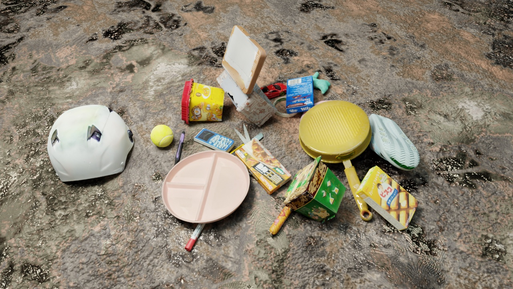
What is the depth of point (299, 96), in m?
1.149
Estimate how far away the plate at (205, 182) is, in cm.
95.4
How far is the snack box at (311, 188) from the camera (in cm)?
89.0
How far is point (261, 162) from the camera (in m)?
0.980
